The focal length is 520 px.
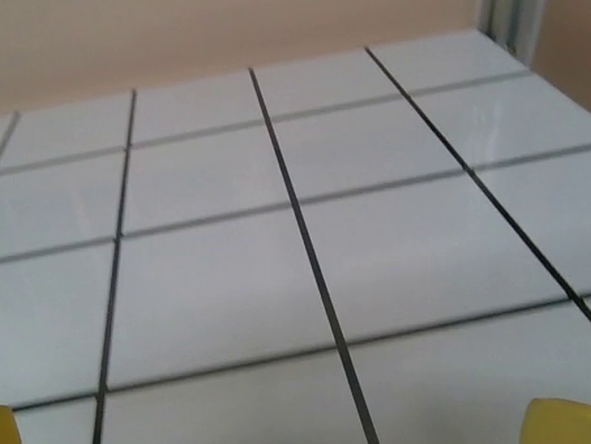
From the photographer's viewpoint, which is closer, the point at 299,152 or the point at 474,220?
the point at 474,220

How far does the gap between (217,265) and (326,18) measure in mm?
296

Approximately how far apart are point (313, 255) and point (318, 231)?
1.8cm

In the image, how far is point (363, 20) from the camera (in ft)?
1.540

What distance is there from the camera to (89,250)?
0.273 metres

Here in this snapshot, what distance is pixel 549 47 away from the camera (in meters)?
0.440

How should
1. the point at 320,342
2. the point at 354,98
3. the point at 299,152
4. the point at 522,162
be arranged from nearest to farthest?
the point at 320,342 < the point at 522,162 < the point at 299,152 < the point at 354,98

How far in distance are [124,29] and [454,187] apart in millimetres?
311

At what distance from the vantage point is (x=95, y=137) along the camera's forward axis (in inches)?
14.69

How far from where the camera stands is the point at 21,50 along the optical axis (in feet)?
1.399

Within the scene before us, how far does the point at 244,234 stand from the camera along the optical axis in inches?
10.73

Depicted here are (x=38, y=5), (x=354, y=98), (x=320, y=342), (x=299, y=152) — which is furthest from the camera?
(x=38, y=5)

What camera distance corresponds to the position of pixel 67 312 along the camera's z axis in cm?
23.8

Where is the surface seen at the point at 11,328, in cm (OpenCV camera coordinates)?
(-13.5, 5.0, 23.3)

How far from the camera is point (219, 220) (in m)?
0.284

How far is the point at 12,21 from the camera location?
1.356 ft

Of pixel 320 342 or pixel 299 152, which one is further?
pixel 299 152

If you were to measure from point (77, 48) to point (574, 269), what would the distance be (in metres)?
0.407

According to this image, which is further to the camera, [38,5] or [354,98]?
[38,5]

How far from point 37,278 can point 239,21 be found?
29.2 cm

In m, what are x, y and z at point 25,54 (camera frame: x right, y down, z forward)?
(-0.232, -0.144, 0.429)

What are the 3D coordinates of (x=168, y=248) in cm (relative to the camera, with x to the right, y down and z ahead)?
(-6.7, 1.4, 26.8)

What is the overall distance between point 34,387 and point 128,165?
17.0cm
